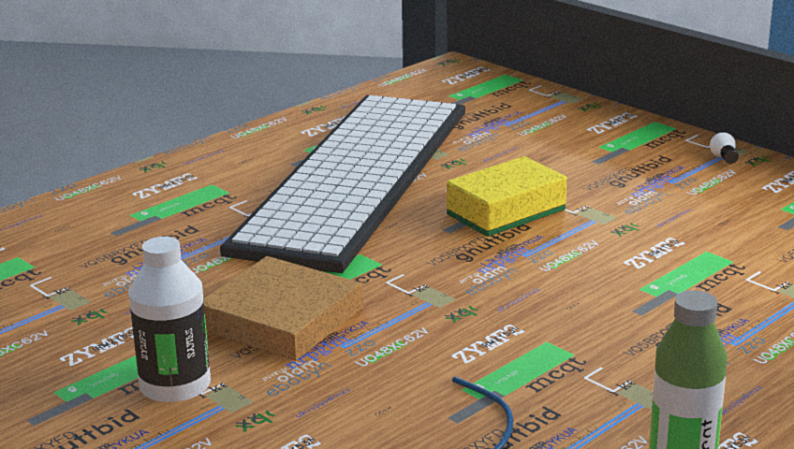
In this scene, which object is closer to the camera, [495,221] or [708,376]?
[708,376]

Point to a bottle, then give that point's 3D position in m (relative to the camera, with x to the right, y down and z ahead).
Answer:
(689,377), at (0.210, 0.110, 1.009)

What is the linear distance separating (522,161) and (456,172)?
0.100 metres

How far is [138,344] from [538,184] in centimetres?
48.4

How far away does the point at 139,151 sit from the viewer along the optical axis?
3.845 meters

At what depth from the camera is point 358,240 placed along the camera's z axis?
1397mm

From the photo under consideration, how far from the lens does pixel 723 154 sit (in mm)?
1568

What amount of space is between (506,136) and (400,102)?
14.5 cm

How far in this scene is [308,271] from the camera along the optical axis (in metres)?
1.311

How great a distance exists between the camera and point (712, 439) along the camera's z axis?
103.8 centimetres

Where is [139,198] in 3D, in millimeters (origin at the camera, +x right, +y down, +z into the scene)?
(-279, -28, 1528)

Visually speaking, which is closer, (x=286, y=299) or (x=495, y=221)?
(x=286, y=299)

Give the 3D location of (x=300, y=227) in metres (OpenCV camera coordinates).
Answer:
(-0.098, 0.003, 1.422)

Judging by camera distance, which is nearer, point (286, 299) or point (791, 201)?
point (286, 299)

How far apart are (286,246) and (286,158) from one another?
0.847 feet

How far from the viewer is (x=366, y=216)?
1440 mm

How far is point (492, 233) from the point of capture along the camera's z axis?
1.430 m

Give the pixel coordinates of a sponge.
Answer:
[506, 195]

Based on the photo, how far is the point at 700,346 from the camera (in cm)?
100.5
